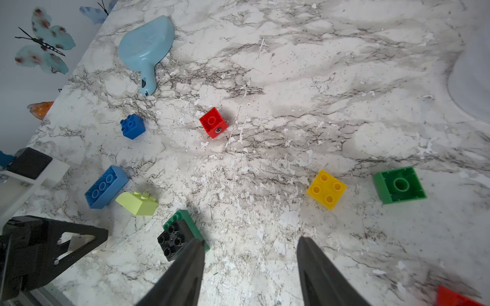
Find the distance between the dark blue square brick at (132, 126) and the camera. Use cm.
30.7cm
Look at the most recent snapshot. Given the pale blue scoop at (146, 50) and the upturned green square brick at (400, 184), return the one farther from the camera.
The pale blue scoop
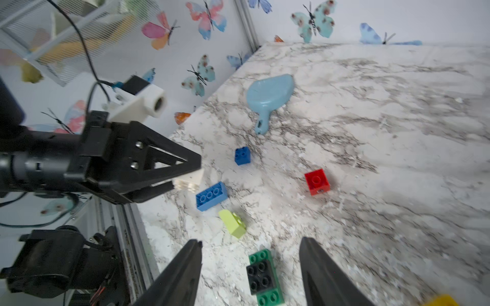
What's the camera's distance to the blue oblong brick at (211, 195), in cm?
35.3cm
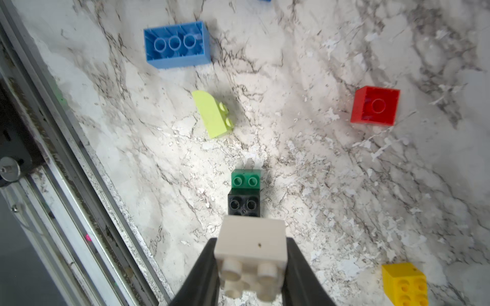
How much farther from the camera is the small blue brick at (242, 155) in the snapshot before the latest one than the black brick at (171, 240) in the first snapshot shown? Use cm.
17.6cm
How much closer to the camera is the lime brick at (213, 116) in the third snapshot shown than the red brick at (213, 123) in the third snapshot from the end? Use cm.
9.4cm
